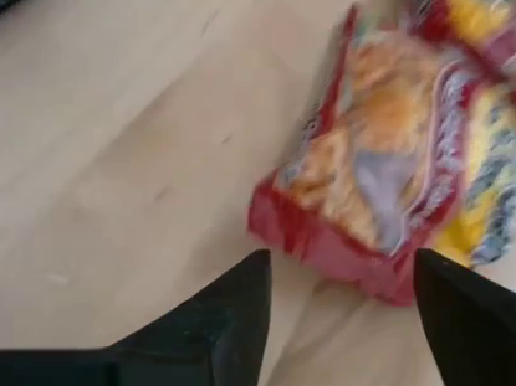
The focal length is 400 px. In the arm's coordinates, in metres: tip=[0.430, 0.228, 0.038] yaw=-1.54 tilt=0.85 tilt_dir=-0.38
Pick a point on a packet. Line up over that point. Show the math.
Packet: at (396, 184)
Where the gripper would land: (285, 290)
Error right in the picture ≈ 0.023 m
Error up in the picture ≈ 0.031 m
Picture right, in the arm's axes = (cos(yaw), sin(yaw)) = (cos(-1.54), sin(-1.54)) = (0.031, -1.000)
Picture up, in the arm's axes = (-sin(yaw), cos(yaw)) = (1.000, 0.031)
Move = error right × picture right + error up × picture up = 0.023 × (0.031, -1.000) + 0.031 × (1.000, 0.031) = (0.032, -0.022) m
Target = tip + move = (0.430, 0.228) + (0.032, -0.022) = (0.462, 0.206) m
Length of the move = √(0.032² + (-0.022)²) = 0.039 m
Already lined up (within 0.02 m)? 0.039 ≥ 0.02, so no
